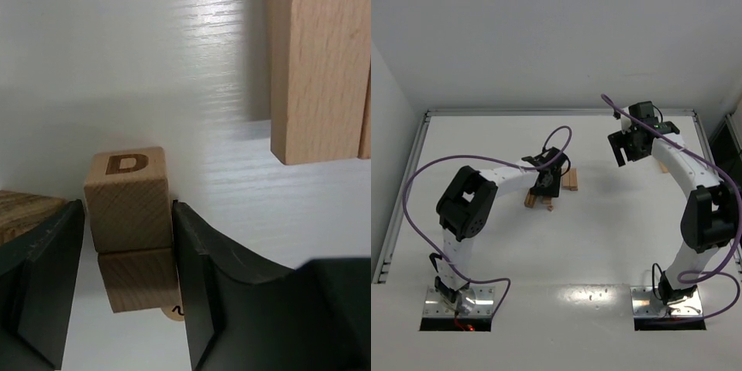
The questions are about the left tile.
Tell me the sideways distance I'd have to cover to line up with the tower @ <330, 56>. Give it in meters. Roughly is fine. Right by 0.06m
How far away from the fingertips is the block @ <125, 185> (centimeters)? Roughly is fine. 4cm
